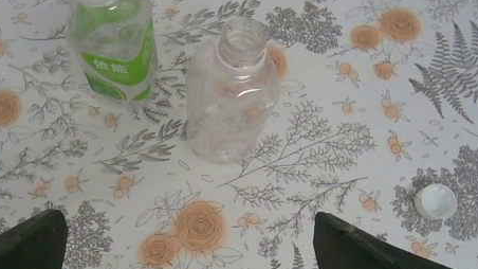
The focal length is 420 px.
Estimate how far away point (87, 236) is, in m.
0.364
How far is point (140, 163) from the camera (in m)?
0.381
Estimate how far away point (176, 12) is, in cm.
42.5
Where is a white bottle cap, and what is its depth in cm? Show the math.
Location: (436, 202)
Edge pixels: (415, 202), (457, 202)
Apparent span = 457 − 415 = 42 px
Actual span ≈ 3.5 cm
Distance from the camera = focal length × actual span ÷ apparent span = 420 × 3.5 ÷ 42 = 35.0 cm
